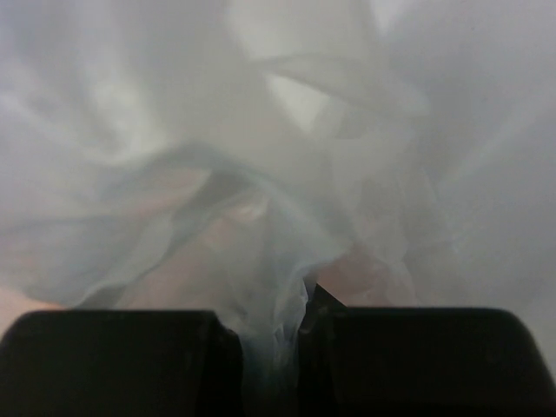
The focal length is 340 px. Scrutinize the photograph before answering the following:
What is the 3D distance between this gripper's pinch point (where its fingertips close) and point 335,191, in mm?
42

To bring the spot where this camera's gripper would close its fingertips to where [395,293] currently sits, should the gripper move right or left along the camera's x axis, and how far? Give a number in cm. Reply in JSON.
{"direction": "right", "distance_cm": 5.5}

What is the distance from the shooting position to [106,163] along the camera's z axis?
189 mm

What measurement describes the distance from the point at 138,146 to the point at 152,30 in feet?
0.196

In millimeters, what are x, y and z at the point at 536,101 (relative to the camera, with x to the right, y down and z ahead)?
(100, -41, 129)

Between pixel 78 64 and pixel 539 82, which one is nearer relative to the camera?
pixel 539 82

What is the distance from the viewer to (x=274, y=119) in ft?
0.549

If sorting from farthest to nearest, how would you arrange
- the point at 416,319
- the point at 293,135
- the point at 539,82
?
the point at 293,135 > the point at 539,82 > the point at 416,319

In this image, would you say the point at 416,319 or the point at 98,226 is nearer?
the point at 416,319

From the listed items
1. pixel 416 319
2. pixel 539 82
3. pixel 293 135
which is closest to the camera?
pixel 416 319

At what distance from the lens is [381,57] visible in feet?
0.487

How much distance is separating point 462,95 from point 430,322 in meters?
0.136

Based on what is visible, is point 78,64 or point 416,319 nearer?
point 416,319

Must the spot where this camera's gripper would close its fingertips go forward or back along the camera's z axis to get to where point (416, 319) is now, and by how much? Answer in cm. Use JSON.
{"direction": "back", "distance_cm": 11.6}

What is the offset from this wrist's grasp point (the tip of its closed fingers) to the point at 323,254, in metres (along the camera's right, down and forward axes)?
(0.023, 0.001, 0.011)

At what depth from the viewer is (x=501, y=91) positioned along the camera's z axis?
0.437ft

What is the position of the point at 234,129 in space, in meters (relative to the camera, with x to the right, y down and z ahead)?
(-0.020, -0.039, 0.171)

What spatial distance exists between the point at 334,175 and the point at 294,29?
0.070 metres

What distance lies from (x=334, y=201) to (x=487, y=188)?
0.210ft

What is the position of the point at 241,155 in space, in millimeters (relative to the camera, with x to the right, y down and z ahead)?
(-16, -26, 171)

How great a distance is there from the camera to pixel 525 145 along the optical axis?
0.133 metres

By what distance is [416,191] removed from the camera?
0.490 feet

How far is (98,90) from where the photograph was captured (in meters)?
0.186

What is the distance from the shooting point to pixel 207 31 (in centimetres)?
16.8

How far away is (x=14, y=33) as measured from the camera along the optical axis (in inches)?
7.54

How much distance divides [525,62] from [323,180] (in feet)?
0.297
